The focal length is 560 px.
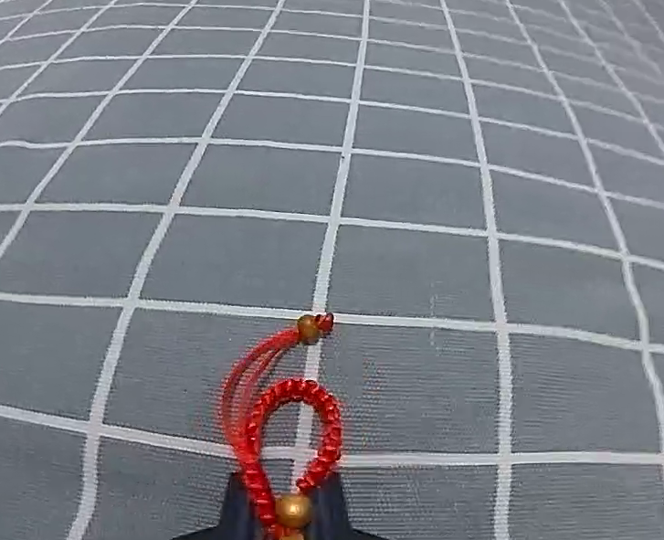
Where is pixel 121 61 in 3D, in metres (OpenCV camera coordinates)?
(-0.095, -0.100, 0.238)

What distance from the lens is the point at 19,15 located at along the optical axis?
0.946ft

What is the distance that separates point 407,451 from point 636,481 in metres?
0.063

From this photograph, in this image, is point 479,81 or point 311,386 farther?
point 479,81

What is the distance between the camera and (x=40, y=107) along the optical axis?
0.686ft

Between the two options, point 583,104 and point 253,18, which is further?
point 253,18

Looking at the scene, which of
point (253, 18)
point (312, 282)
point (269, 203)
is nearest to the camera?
point (312, 282)

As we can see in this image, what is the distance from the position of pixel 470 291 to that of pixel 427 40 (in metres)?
0.181

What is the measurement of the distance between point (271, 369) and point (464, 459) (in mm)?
50

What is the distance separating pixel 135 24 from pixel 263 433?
0.804ft

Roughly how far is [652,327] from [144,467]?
15.1 centimetres

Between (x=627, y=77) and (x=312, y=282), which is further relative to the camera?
(x=627, y=77)

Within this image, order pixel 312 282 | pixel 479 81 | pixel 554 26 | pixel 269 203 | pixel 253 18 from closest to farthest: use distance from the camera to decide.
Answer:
1. pixel 312 282
2. pixel 269 203
3. pixel 479 81
4. pixel 253 18
5. pixel 554 26

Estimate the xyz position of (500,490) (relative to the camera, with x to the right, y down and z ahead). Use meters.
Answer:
(0.039, 0.049, 0.118)

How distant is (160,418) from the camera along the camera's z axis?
0.120m

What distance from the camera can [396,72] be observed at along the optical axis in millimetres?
248

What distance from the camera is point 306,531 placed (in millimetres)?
101

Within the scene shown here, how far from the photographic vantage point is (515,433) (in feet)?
0.421

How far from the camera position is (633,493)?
0.394 feet

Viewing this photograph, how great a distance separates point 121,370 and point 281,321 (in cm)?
4.2

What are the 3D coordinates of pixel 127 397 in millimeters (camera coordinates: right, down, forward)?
(-48, 29, 123)

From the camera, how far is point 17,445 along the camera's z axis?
0.111m

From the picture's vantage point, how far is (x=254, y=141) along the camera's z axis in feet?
0.644
